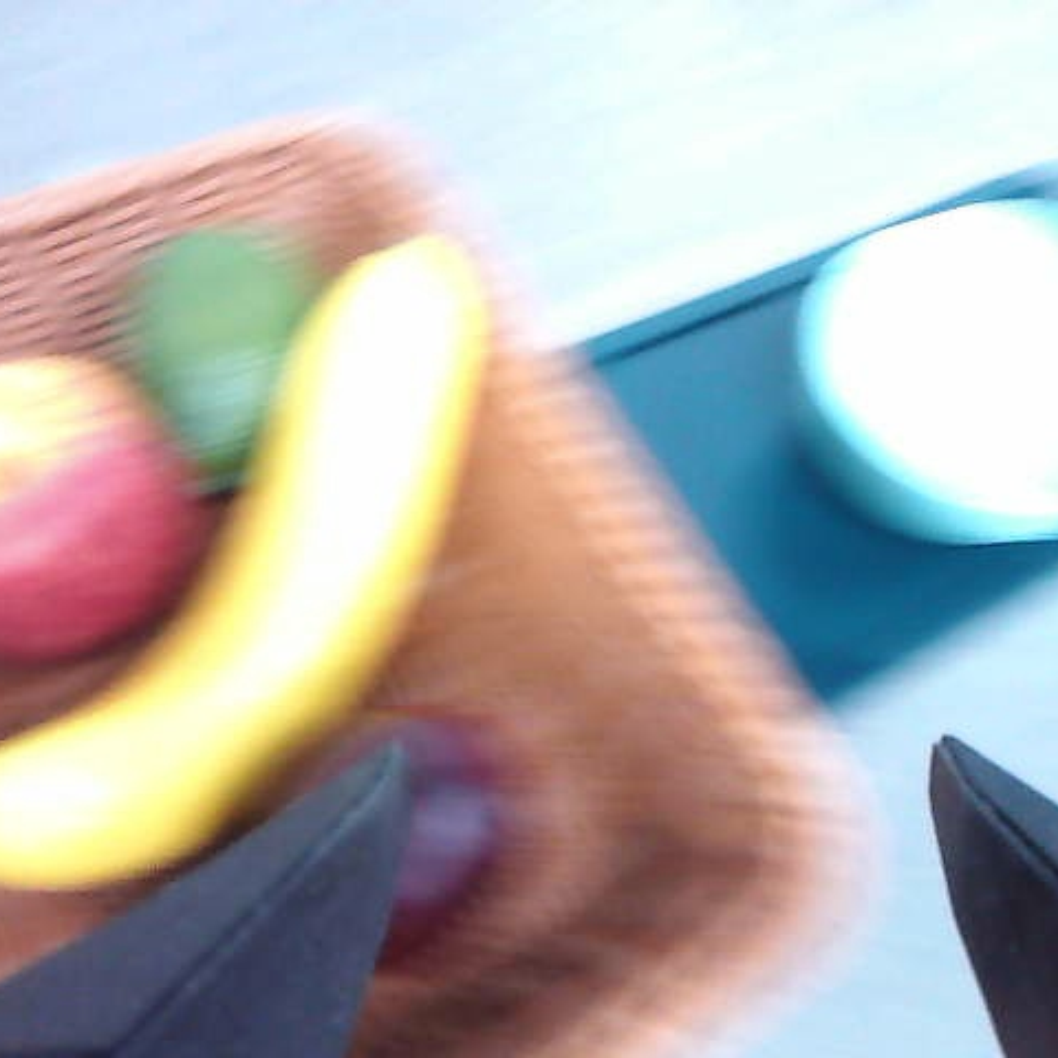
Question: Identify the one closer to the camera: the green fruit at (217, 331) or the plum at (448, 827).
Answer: plum

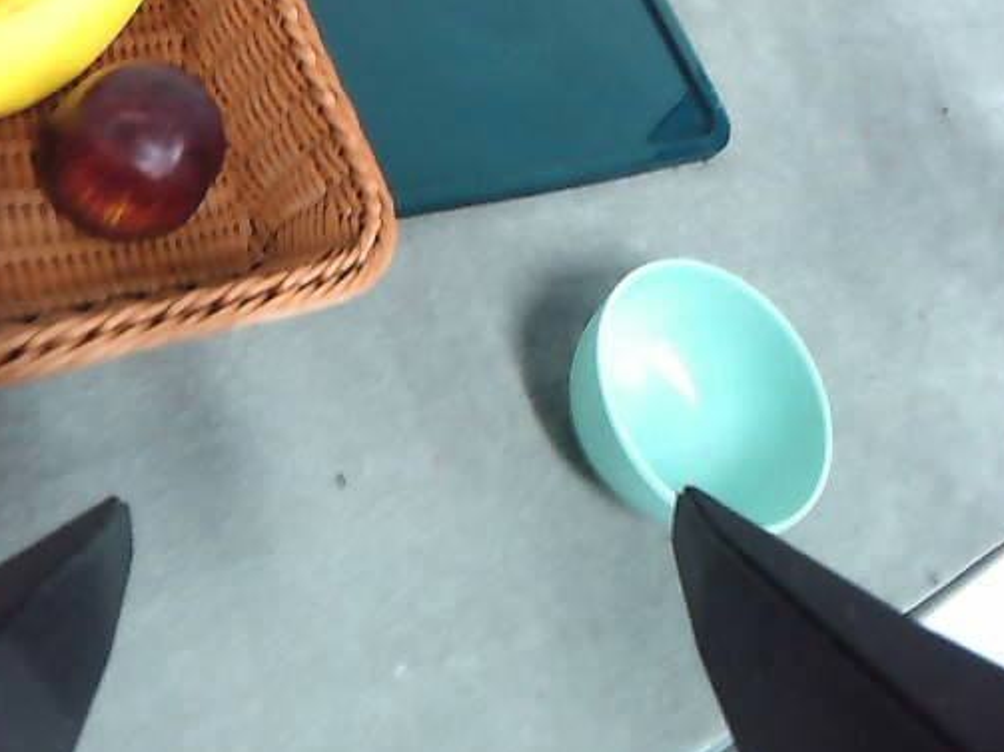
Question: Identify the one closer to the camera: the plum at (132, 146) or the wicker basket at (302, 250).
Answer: plum

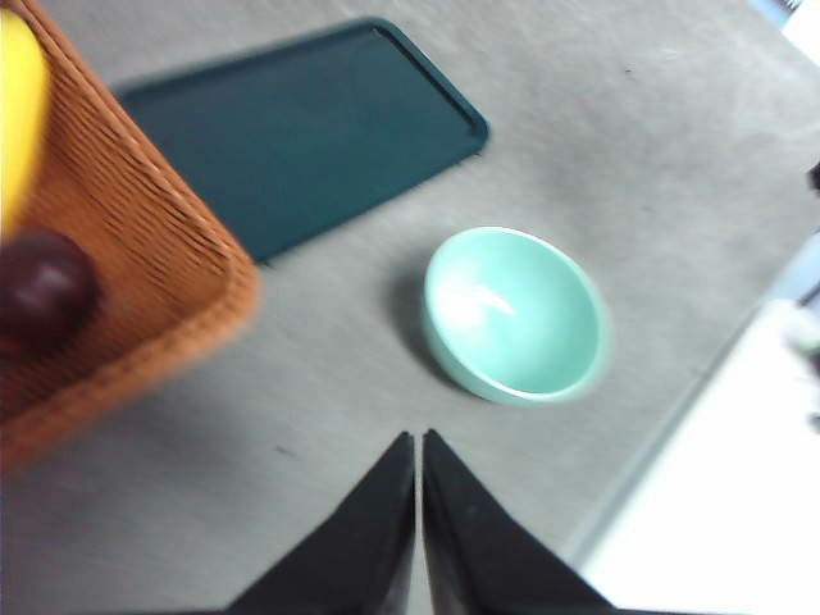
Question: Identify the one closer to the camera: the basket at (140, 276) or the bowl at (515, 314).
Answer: basket

